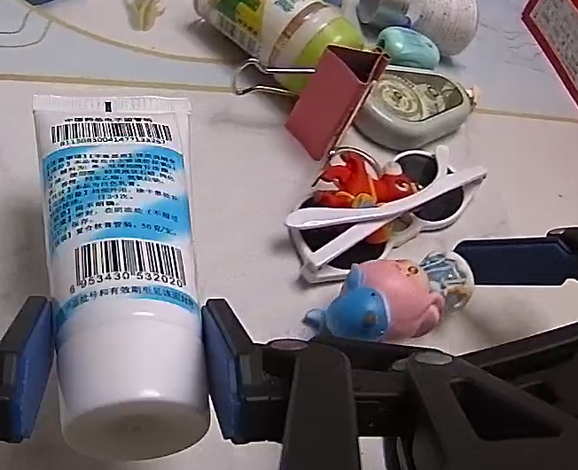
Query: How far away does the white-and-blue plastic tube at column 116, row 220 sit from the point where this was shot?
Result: 15.3 centimetres
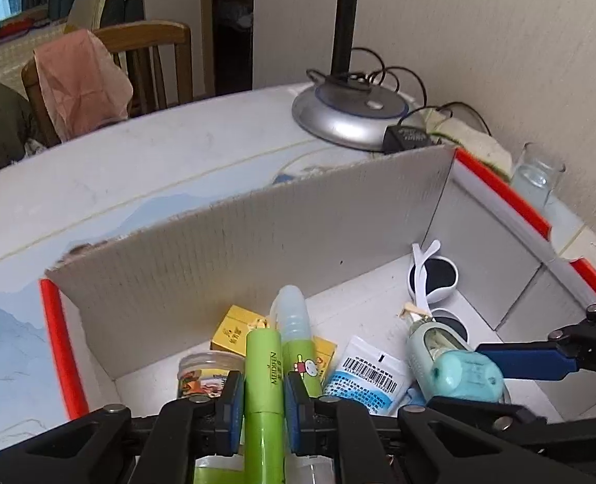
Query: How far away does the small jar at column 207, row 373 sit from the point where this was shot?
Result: 19.5 centimetres
